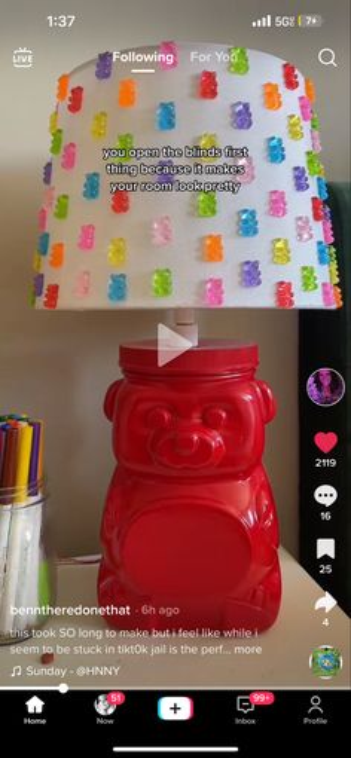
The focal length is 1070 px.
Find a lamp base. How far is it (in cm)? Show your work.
Position in the image: (191, 495)
Edge pixels: (191, 350), (191, 629)
Size in pixels = 629 − 350 = 279 px
True size ≈ 24.7 cm
Depth = focal length × true size ÷ size in pixels = 1070 × 24.7 ÷ 279 = 94.7 cm
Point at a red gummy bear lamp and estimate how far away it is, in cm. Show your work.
Position in the image: (189, 247)
Edge pixels: (185, 46), (194, 626)
Size in pixels = √((194 − 185)² + (626 − 46)²) = 580 px
True size ≈ 48.6 cm
Depth = focal length × true size ÷ size in pixels = 1070 × 48.6 ÷ 580 = 89.7 cm
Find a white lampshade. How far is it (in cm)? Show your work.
Position in the image: (203, 219)
Edge pixels: (45, 192), (321, 180)
Size in pixels = √((321 − 45)² + (192 − 180)²) = 276 px
True size ≈ 22.8 cm
Depth = focal length × true size ÷ size in pixels = 1070 × 22.8 ÷ 276 = 88.4 cm
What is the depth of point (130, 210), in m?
0.879
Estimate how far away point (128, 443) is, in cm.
95.1
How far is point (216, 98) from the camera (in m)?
0.875
